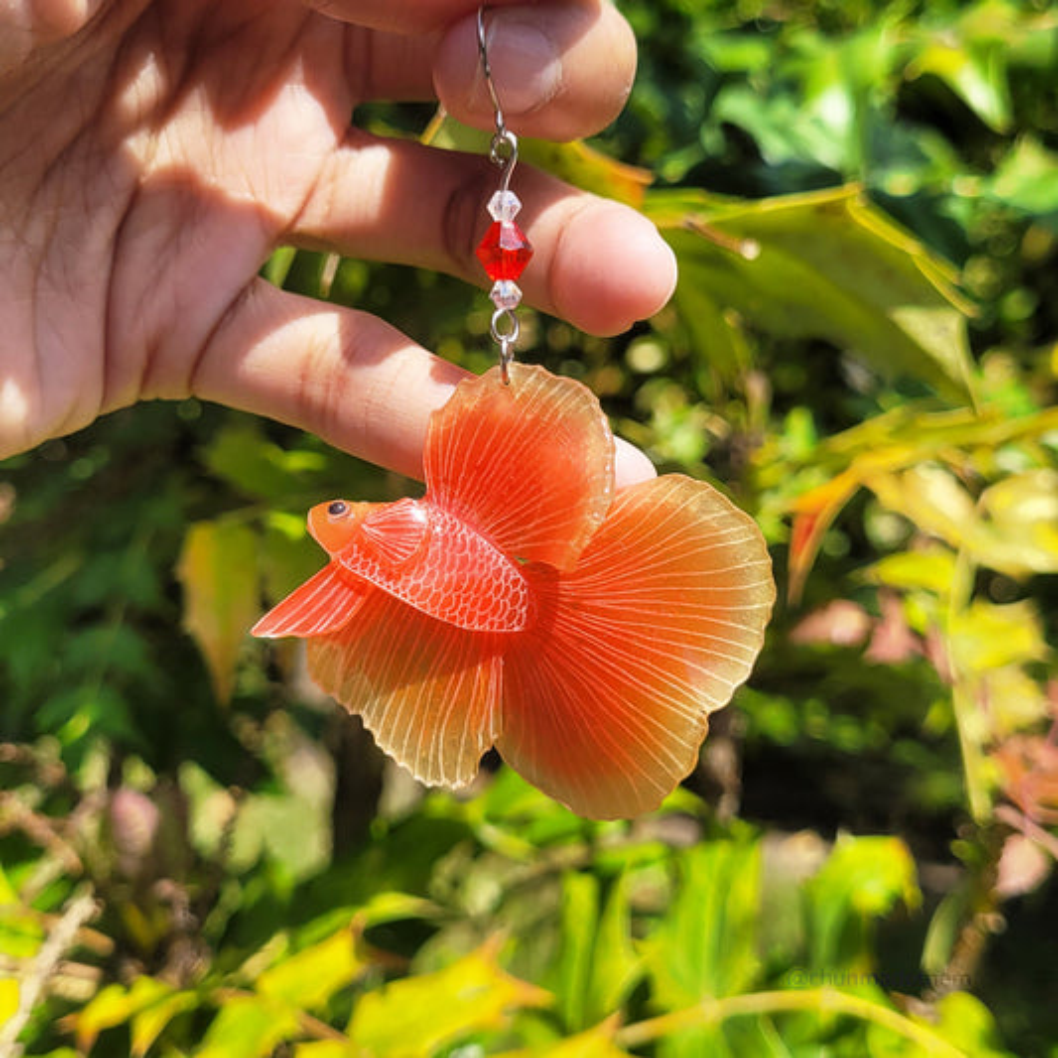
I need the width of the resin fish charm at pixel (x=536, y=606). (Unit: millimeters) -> 57mm
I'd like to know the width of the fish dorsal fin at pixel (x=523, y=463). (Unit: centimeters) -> 2.3cm
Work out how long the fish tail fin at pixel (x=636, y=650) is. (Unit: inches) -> 1.7in
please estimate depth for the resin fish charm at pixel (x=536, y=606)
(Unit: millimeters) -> 218mm
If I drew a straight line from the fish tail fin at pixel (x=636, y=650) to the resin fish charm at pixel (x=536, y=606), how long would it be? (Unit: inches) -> 0.6in
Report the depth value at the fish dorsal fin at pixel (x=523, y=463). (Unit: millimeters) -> 212mm
